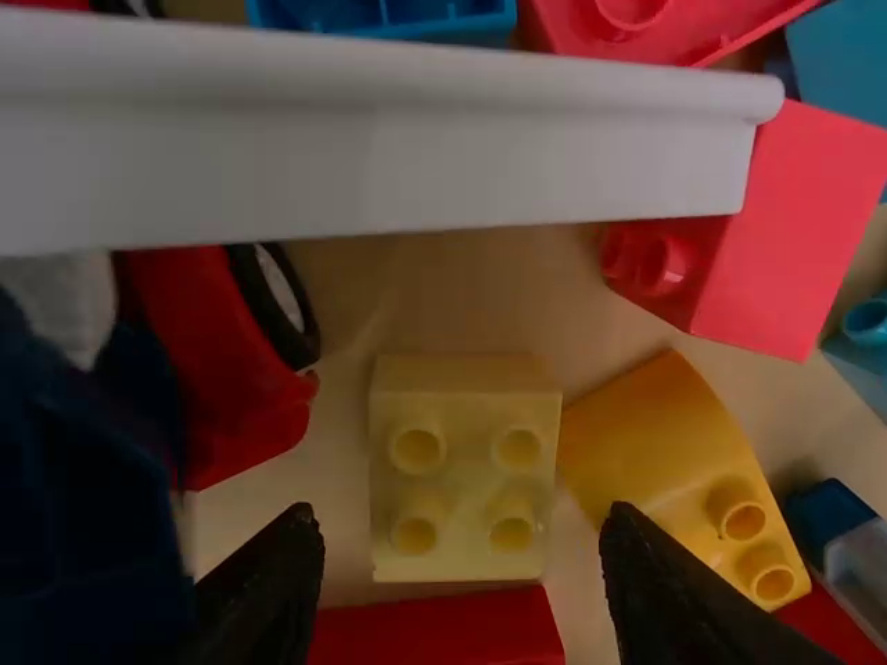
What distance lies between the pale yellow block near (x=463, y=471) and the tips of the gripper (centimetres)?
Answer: 1.2
